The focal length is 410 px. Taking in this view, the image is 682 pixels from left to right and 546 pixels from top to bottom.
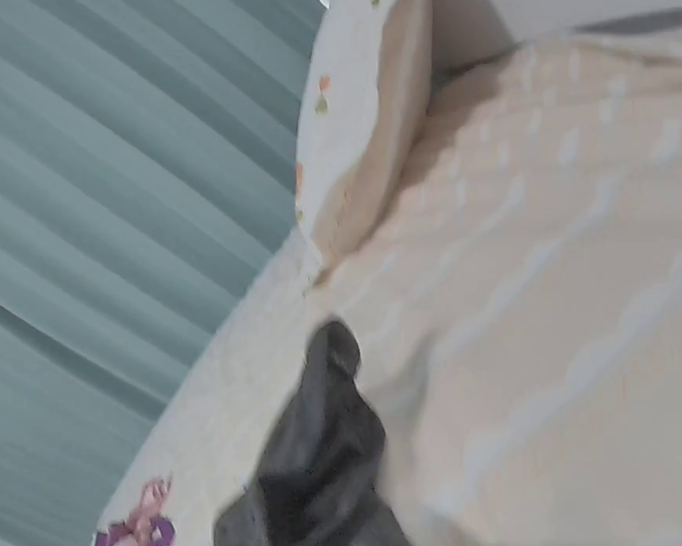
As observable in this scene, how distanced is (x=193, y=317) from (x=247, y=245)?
1.178 feet

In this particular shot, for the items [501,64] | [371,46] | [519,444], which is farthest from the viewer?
[501,64]

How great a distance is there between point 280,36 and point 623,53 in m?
1.296

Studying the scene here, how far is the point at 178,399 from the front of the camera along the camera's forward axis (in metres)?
1.119

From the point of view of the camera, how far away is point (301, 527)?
6.03 inches

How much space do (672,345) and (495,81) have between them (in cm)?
43.4

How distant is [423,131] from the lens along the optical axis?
55.2 cm

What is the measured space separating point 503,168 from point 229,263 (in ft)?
4.432

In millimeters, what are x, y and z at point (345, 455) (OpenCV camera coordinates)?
(0, 78, 168)

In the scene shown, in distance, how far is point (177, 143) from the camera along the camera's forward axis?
55.33 inches

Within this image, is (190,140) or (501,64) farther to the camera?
(190,140)

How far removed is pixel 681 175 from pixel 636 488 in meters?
0.150

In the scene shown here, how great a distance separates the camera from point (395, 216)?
0.433 metres

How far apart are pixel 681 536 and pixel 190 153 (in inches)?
61.26

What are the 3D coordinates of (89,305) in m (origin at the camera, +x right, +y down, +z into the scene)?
(-0.994, 0.075, 1.558)

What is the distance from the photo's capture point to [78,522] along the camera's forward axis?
194.6cm

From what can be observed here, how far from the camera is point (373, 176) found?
45.5 centimetres

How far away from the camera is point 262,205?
1.496 meters

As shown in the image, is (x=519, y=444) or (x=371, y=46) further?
(x=371, y=46)

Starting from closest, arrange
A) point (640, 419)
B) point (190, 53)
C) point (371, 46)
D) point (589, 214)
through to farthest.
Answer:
point (640, 419), point (589, 214), point (371, 46), point (190, 53)

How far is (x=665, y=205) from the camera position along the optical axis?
150 mm

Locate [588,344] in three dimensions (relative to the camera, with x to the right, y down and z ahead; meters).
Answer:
(0.095, 0.024, 0.138)

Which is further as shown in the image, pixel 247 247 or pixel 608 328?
pixel 247 247
